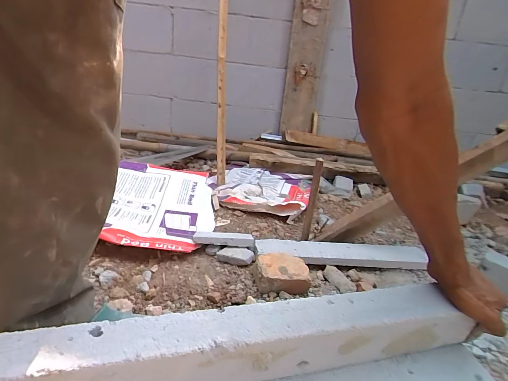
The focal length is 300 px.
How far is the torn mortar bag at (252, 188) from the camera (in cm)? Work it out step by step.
Endpoints: (207, 182), (309, 196)
True size: about 37.4 cm
Size in pixels = sqrt((309 - 207)^2 + (196 - 182)^2) = 103 px
Depth = focal length * true size / size in pixels = 300 * 37.4 / 103 = 108.9 cm
